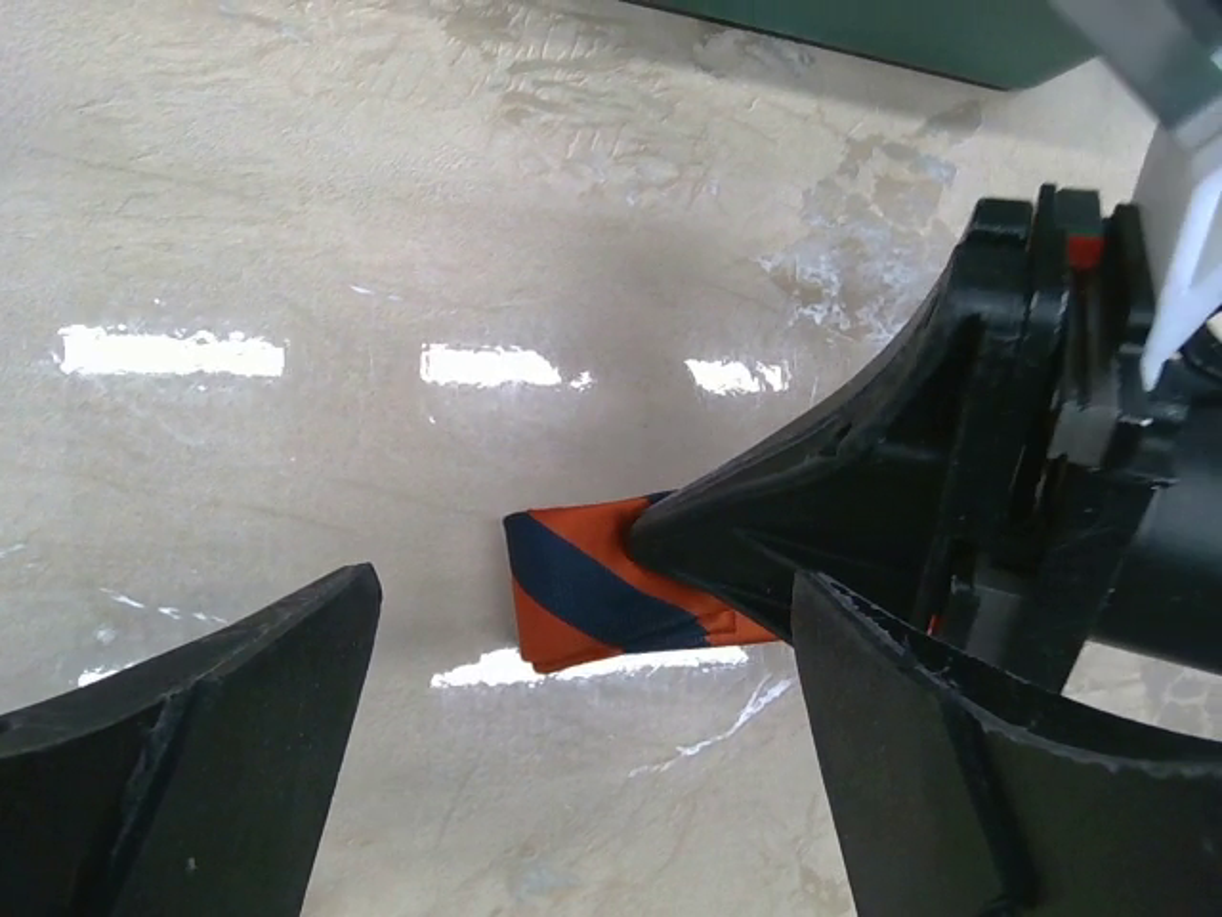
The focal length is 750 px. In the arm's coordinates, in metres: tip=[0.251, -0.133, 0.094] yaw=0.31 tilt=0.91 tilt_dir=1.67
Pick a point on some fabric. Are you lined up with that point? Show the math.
Fabric: pixel (587, 606)
Spot straight below the gripper: (526, 558)
Gap right in the picture ≈ 0.018 m
Gap up in the picture ≈ -0.014 m
Picture right, in the arm's axes = (cos(yaw), sin(yaw)) = (cos(0.31), sin(0.31)) = (0.952, 0.305)
Picture up, in the arm's axes = (-sin(yaw), cos(yaw)) = (-0.305, 0.952)
Move = gap right × picture right + gap up × picture up = 0.018 × (0.952, 0.305) + (-0.014) × (-0.305, 0.952) = (0.021, -0.008) m
Target = tip + move = (0.251, -0.133) + (0.021, -0.008) = (0.272, -0.141) m
Distance to move = √(0.021² + (-0.008)²) = 0.022 m
Lined up (within 0.02 m)? 0.022 ≥ 0.02, so no
